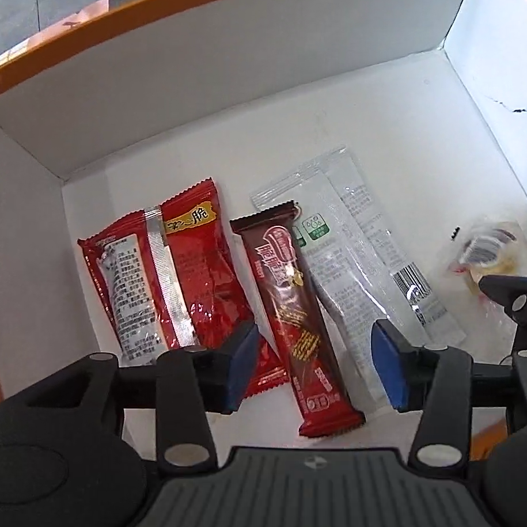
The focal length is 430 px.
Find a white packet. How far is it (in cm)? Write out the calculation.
Location: (356, 289)
Edges: (320, 298), (381, 261)
Apparent size = √((381 − 320)² + (298 − 261)²) = 71 px
Actual size ≈ 3.9 cm
Depth = focal length × actual size ÷ apparent size = 430 × 3.9 ÷ 71 = 23.6 cm
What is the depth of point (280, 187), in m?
0.25
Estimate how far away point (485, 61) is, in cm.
25.0
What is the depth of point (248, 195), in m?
0.25
